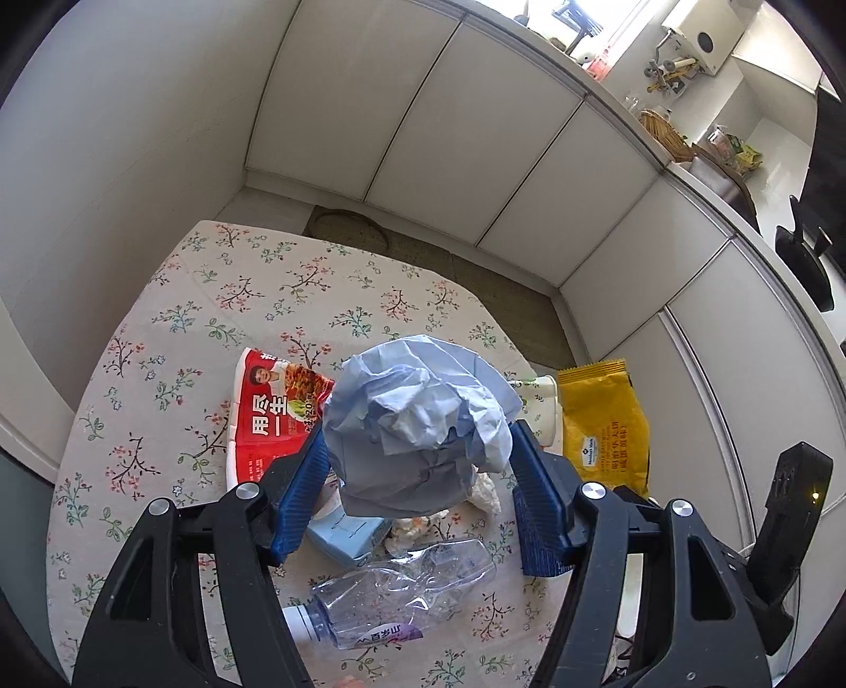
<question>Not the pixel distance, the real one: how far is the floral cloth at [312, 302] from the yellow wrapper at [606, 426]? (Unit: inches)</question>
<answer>Somewhere around 12.7 inches.</answer>
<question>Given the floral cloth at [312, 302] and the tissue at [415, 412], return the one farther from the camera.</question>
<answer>I'd go with the floral cloth.</answer>
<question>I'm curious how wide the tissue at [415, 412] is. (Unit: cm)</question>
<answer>Approximately 6.0 centimetres.</answer>
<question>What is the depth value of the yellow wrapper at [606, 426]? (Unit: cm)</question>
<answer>21.0 centimetres from the camera.</answer>
